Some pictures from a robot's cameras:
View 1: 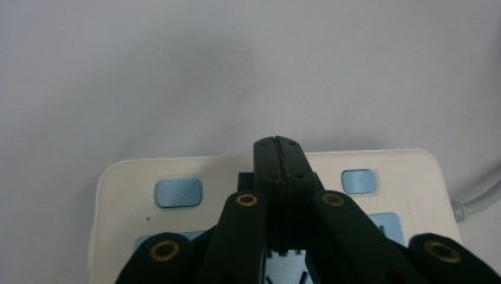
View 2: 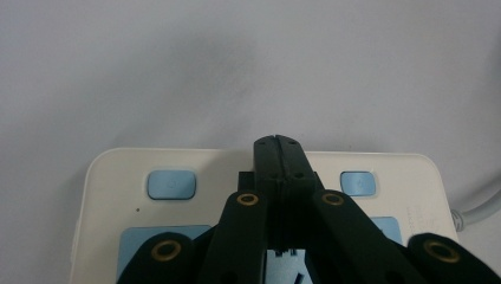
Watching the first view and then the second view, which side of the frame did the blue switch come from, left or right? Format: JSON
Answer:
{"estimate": "right"}
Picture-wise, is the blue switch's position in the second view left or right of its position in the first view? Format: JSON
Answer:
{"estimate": "left"}
